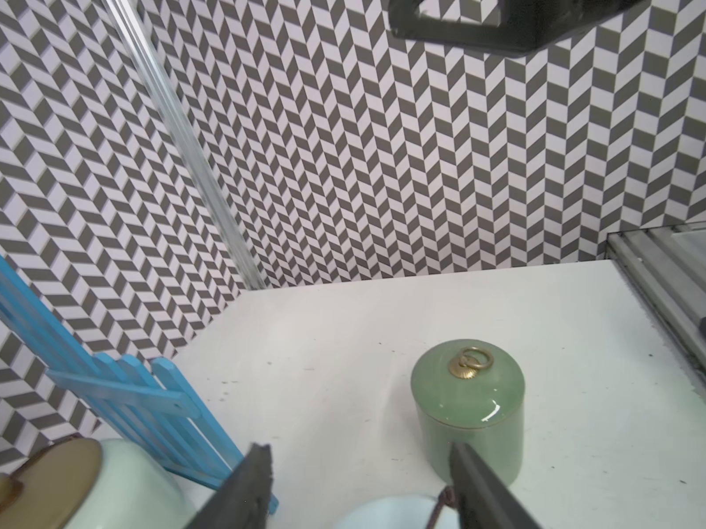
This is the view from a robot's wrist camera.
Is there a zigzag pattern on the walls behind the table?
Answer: Yes, there is.
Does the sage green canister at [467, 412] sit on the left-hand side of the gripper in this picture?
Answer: no
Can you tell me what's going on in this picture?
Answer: A gripper hovers over a white surface holding a lidded green container, a blue slatted object and a few other items, with patterned walls behind.
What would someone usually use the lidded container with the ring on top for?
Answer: It is normally used to store small items and keep them covered.
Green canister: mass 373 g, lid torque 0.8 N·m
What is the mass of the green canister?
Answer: 373 g
